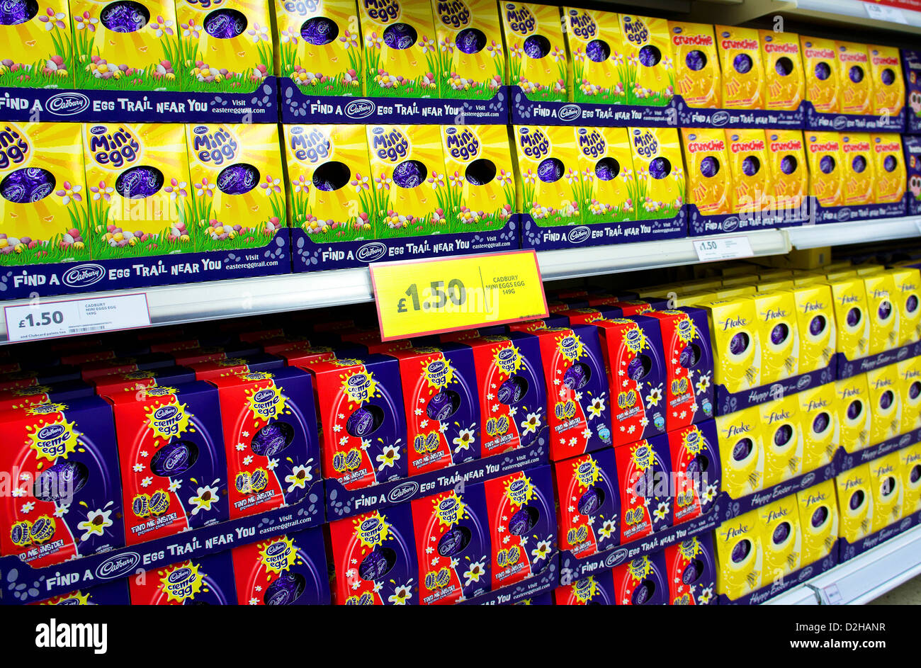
What is the longest measurement of the yellow price label in inches? Number only.
7.5
I'm wondering whether the yellow box at [130, 188] is less wide than 2 inches.
No
Which is farther out, the yellow box at [130, 188] or the yellow price label?
yellow price label
